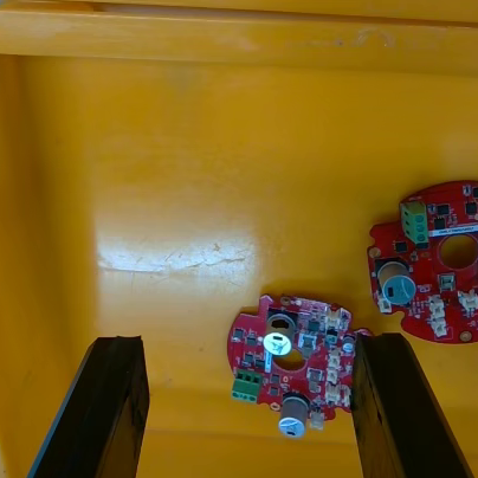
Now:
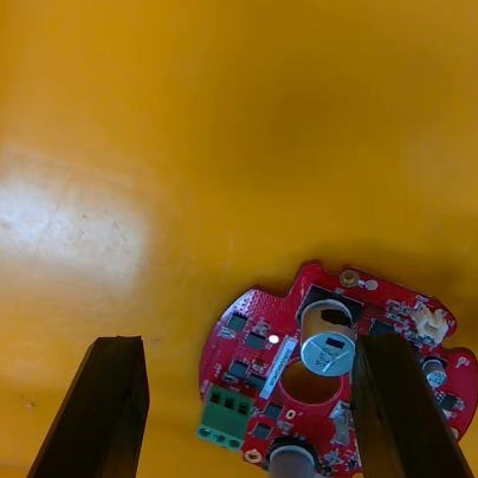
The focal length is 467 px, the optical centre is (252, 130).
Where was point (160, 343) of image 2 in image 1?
[203, 350]
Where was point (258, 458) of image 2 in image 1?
[278, 407]
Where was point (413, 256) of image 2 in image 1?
[321, 281]
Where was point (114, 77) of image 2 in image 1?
[137, 229]
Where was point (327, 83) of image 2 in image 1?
[237, 209]
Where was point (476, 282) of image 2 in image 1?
[365, 288]
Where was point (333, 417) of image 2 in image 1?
[308, 377]
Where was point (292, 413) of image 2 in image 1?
[286, 378]
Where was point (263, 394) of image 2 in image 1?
[266, 370]
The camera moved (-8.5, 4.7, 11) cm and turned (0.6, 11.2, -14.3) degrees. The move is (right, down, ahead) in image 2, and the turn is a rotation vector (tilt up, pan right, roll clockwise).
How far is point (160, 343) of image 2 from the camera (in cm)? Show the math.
Match in image 1: (203, 350)
Lens distortion: small
Corrected for the turn = (203, 350) rotated by (-0.6, -11.2, 14.3) degrees = (50, 336)
Disparity in x = 50 - 160 = -110 px
Pixels from centre = 50 - 252 = -202 px
Depth = (focal length · move right - pixels from centre · move ahead) / disparity = (467 · (-8.5) - (-202) · 11) / (-110) = (-3969.5 - (-2222)) / (-110) = -1747.5 / (-110) = 15.9 cm
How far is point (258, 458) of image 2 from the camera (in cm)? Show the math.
Match in image 1: (278, 407)
Lens distortion: too large to triangulate
Depth by eye ≈ 16.8 cm
